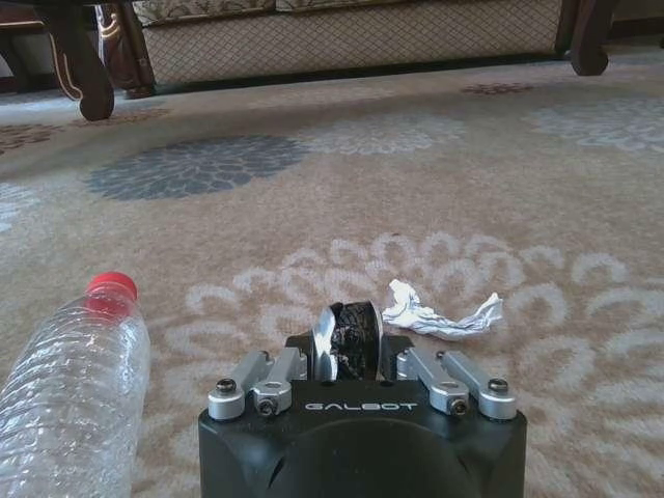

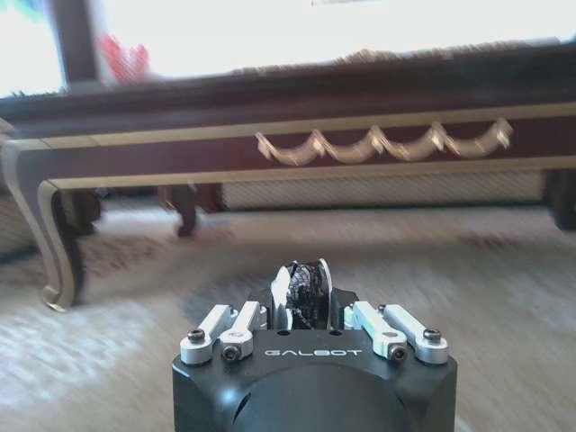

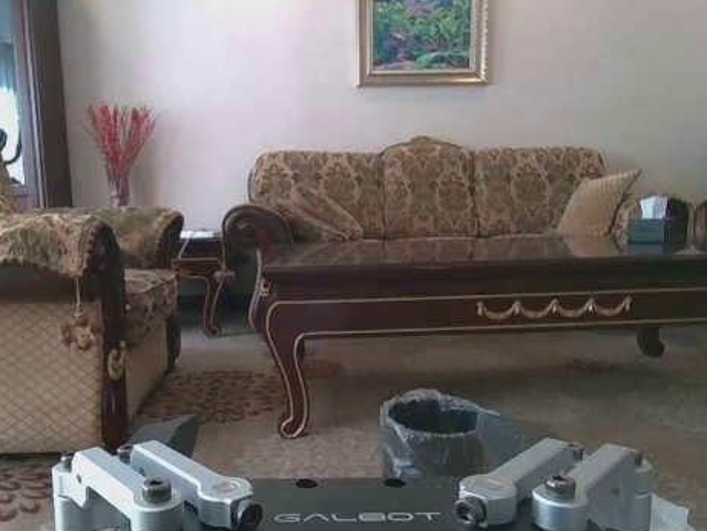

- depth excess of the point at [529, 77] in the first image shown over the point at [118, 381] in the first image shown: 107.6 cm
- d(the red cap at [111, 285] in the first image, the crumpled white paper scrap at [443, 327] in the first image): 22.0 cm
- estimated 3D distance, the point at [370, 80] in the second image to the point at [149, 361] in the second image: 63.8 cm
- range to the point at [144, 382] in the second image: 57.2 cm
